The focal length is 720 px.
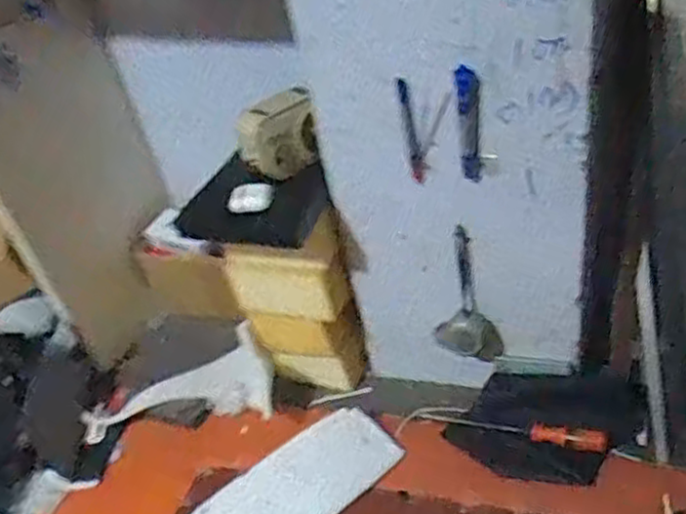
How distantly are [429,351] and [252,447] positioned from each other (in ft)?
0.959

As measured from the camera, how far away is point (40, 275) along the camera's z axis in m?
1.149

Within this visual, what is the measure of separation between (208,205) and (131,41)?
0.352m

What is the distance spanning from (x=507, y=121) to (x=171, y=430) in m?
0.674

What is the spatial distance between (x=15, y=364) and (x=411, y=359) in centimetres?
58.9

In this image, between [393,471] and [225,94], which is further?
[225,94]

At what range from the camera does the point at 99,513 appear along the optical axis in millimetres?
1048

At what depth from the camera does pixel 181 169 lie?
1309mm

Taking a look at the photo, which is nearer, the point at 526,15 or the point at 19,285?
the point at 526,15

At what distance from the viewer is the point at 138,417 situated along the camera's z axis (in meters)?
1.151

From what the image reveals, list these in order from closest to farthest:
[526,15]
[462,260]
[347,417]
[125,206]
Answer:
[526,15] < [462,260] < [347,417] < [125,206]

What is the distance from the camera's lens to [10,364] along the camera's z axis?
1168 millimetres

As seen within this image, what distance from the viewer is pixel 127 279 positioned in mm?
1311

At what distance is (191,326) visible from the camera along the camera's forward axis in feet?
4.121

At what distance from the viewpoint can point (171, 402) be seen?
114.9cm

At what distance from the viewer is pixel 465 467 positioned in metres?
0.972

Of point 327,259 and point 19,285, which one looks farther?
point 19,285

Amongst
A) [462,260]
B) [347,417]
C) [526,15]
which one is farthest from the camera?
[347,417]

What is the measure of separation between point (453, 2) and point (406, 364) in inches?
21.43

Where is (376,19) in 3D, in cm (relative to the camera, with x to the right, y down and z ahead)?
(4.0, -25.4, 79.9)

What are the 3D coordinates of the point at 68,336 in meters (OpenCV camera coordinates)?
(-0.407, 0.123, 1.183)

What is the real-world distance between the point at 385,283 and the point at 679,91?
46.6cm

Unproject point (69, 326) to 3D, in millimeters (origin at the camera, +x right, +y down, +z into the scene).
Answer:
(-404, 108, 1179)
